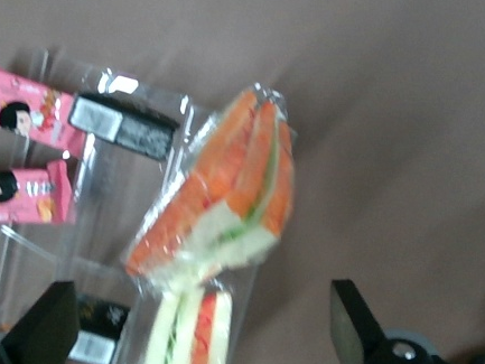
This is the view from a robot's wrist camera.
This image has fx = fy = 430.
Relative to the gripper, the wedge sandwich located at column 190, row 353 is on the left.
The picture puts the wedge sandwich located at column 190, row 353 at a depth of 0.280 metres.
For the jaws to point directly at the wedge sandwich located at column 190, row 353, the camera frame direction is down.
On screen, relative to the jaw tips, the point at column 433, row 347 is lower.
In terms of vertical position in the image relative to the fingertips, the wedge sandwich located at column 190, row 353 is further down.
